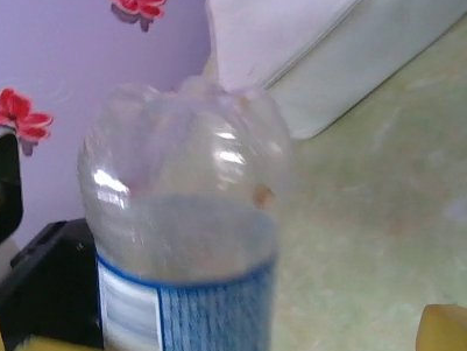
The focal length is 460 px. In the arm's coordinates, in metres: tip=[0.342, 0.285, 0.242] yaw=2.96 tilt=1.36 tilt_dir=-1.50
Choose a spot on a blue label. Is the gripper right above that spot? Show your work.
Blue label: pixel (209, 328)
Going straight down, the gripper lands: below the picture
Offset right in the picture ≈ -0.026 m
Offset up in the picture ≈ 0.017 m
Picture right, in the arm's axes = (cos(yaw), sin(yaw)) = (cos(2.96), sin(2.96)) = (-0.984, 0.181)
Picture up, in the arm's axes = (-sin(yaw), cos(yaw)) = (-0.181, -0.984)
Move = offset right * picture right + offset up * picture up = -0.026 * (-0.984, 0.181) + 0.017 * (-0.181, -0.984) = (0.023, -0.021) m
Target = tip + move = (0.342, 0.285) + (0.023, -0.021) = (0.365, 0.264) m
Distance to move = sqrt(0.023^2 + (-0.021)^2) = 0.031 m
Lined up (within 0.02 m)? 0.031 >= 0.02, so no
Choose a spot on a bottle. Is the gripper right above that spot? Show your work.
Bottle: pixel (185, 170)
Going straight down, the gripper lands: below the picture
Offset right in the picture ≈ -0.002 m
Offset up in the picture ≈ 0.044 m
Picture right, in the arm's axes = (cos(yaw), sin(yaw)) = (cos(2.96), sin(2.96)) = (-0.984, 0.181)
Picture up, in the arm's axes = (-sin(yaw), cos(yaw)) = (-0.181, -0.984)
Move = offset right * picture right + offset up * picture up = -0.002 * (-0.984, 0.181) + 0.044 * (-0.181, -0.984) = (-0.006, -0.044) m
Target = tip + move = (0.342, 0.285) + (-0.006, -0.044) = (0.336, 0.241) m
Distance to move = sqrt((-0.006)^2 + (-0.044)^2) = 0.044 m
Lined up (within 0.02 m)? 0.044 >= 0.02, so no
